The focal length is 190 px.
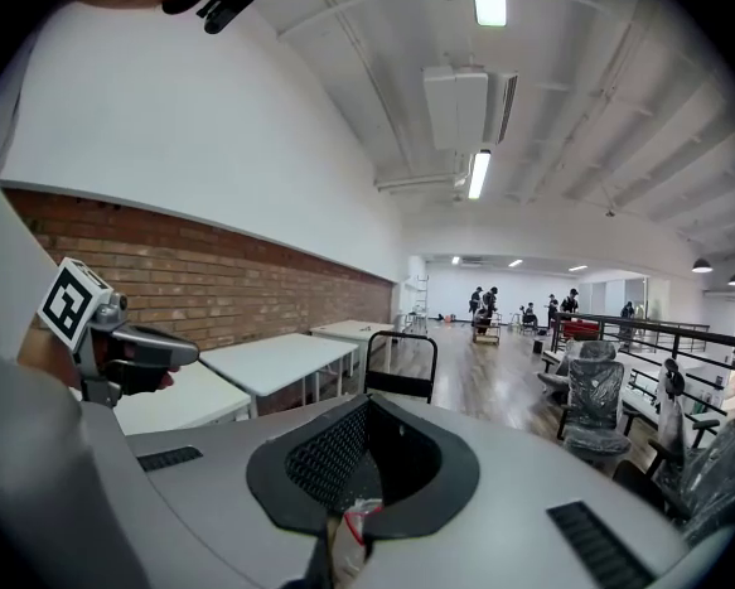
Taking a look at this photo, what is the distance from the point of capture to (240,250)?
1.047m

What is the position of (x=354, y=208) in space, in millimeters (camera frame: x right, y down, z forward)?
(-146, -1007, 2141)

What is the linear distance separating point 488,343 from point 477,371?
2.245 meters

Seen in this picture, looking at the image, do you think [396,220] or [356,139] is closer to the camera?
[356,139]

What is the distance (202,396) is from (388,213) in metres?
3.565

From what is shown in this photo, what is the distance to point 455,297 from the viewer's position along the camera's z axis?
598.3 centimetres

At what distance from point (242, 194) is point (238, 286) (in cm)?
54.4

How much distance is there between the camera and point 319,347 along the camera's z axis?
46.38 inches

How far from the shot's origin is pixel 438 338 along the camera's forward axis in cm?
506.7

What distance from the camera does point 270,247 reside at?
126.6 centimetres

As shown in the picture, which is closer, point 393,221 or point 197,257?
point 197,257

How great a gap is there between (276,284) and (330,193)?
39.17 inches

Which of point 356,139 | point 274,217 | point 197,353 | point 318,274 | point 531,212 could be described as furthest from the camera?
point 531,212

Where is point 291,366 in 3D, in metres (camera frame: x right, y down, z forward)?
(-0.357, 0.337, 0.826)

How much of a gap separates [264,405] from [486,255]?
445.9 centimetres

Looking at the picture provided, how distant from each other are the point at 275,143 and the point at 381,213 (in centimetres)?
216.5

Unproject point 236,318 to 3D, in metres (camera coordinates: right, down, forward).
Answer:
(-0.810, 0.141, 1.035)

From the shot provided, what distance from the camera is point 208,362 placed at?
0.716 m

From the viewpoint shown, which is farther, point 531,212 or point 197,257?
point 531,212

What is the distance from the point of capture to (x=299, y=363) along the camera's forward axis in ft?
2.847

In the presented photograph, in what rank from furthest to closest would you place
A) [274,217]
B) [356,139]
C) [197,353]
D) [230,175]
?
[356,139]
[274,217]
[230,175]
[197,353]

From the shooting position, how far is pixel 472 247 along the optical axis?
3.745 metres

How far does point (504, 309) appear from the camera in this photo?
210.58 inches
